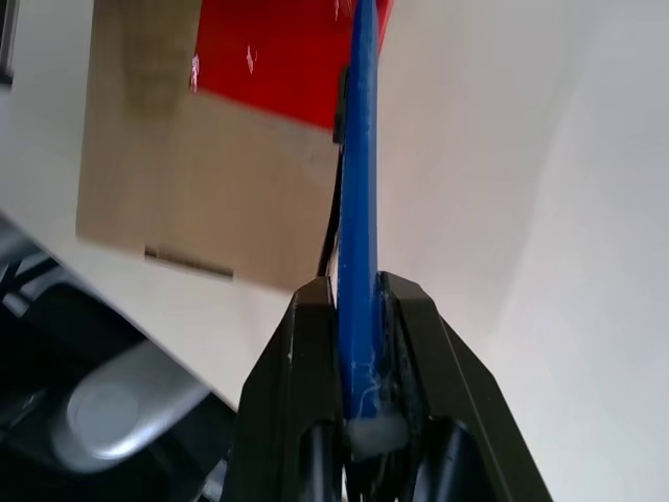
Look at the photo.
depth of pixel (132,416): 15in.
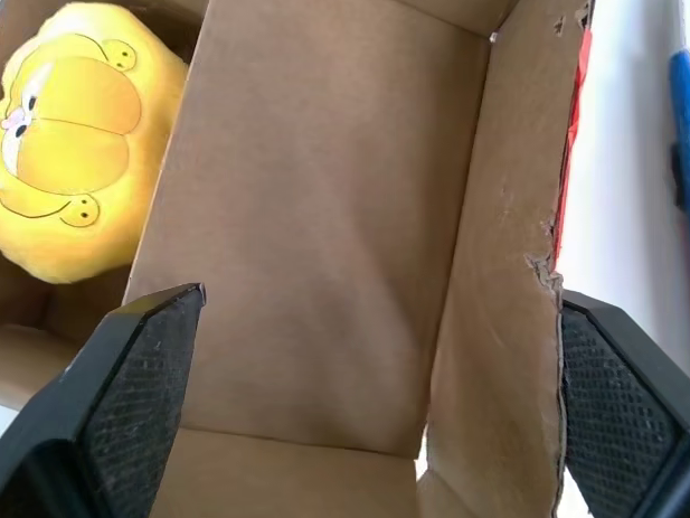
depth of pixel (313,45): 6in.
